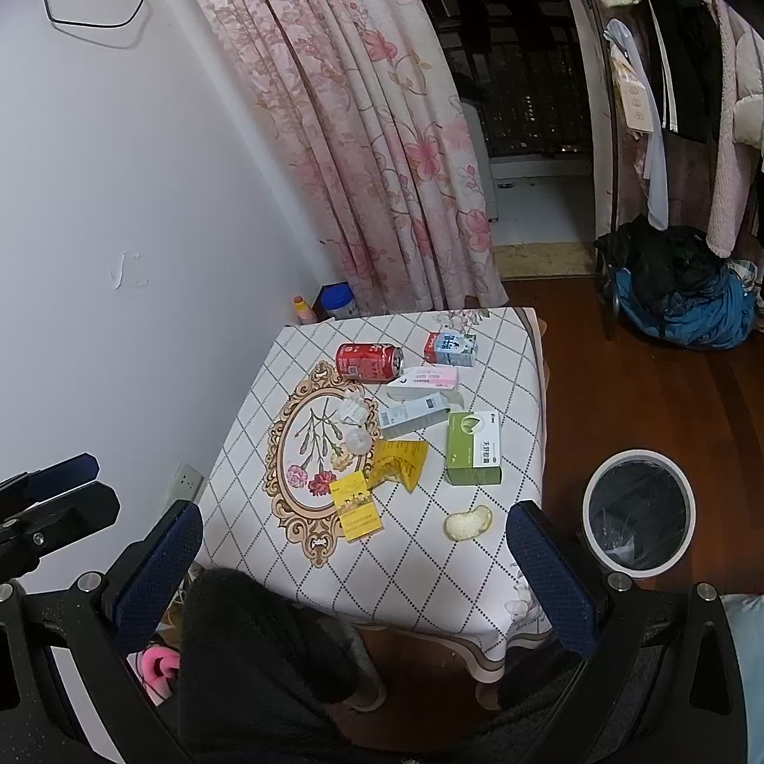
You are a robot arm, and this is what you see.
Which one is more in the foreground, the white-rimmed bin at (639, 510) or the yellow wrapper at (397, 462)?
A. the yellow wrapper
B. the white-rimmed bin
A.

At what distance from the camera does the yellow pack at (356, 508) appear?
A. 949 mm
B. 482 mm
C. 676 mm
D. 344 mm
B.

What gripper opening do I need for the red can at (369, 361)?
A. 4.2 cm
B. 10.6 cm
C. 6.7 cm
C.

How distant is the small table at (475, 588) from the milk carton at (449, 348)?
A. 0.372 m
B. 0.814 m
A.

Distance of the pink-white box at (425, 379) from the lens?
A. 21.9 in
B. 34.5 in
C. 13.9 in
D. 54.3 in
A.

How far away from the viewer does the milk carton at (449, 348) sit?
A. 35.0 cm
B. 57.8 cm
B.

